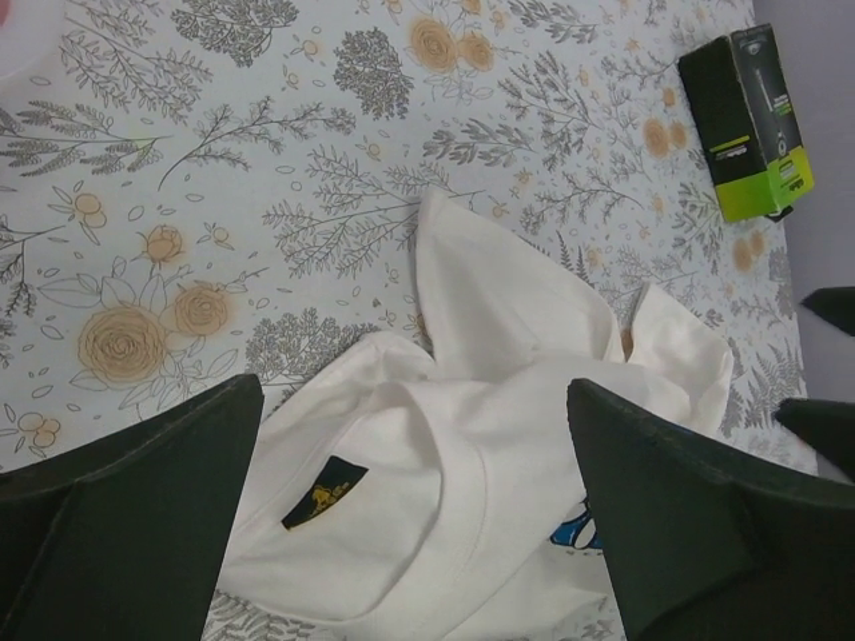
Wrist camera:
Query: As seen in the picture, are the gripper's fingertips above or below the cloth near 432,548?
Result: above
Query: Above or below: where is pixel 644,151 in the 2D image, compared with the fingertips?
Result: above
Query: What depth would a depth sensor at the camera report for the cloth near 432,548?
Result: 258 mm
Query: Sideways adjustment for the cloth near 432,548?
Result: right by 9 mm
